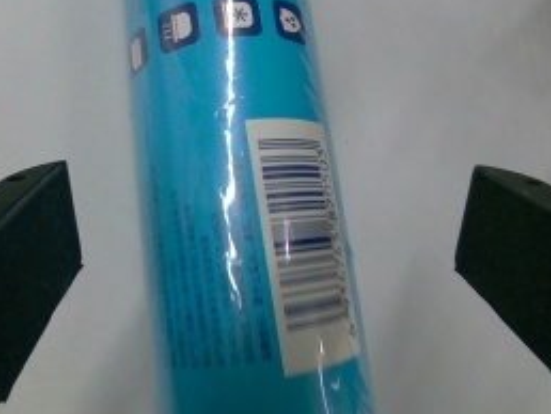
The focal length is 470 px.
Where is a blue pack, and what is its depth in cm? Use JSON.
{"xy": [265, 395], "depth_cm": 10.1}
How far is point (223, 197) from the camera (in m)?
0.11
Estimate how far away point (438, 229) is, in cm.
16.8
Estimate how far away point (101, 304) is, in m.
0.16
